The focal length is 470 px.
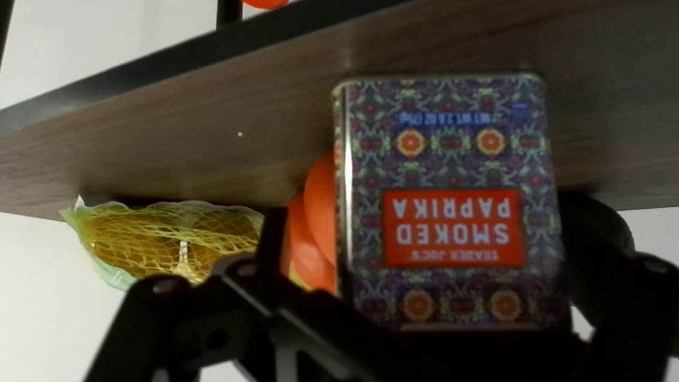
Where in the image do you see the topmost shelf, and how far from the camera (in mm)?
[163, 136], 182 mm

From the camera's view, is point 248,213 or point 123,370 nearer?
point 123,370

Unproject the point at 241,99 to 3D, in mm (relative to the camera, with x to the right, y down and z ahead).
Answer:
(-32, -30, 150)

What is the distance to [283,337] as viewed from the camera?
0.094 metres

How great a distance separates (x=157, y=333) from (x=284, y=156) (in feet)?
0.409

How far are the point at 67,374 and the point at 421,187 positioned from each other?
2.732 feet

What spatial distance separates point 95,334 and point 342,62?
2.558ft

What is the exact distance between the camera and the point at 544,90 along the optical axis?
0.137m

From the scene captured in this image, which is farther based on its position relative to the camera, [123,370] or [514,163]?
[514,163]

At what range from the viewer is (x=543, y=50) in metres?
0.124

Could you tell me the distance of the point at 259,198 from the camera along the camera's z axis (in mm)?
284

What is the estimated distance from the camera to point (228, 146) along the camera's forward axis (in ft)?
0.636

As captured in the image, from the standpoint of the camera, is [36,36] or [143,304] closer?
[143,304]

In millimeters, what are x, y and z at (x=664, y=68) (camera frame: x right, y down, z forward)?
(93, -35, 134)

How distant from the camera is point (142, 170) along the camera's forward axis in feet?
0.742

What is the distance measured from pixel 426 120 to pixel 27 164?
0.630 ft

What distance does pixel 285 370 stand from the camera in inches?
3.84

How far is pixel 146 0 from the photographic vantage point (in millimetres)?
851

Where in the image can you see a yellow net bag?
(169, 238)
